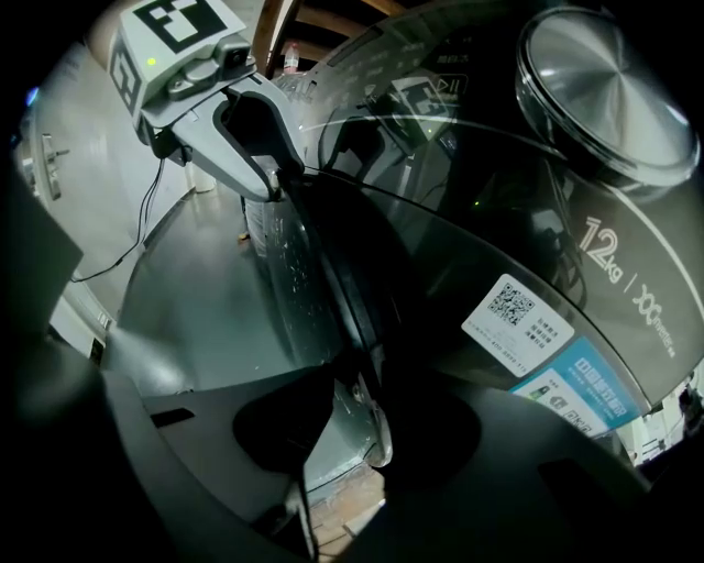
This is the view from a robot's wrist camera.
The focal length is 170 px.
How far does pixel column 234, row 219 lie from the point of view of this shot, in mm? Approximately 1513 millimeters.
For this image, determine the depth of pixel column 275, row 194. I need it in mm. It's about 135 millimeters away.
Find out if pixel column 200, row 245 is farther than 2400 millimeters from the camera nope
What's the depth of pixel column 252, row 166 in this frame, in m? 0.098 meters or so.
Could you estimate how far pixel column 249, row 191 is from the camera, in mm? It's 111 millimeters away.
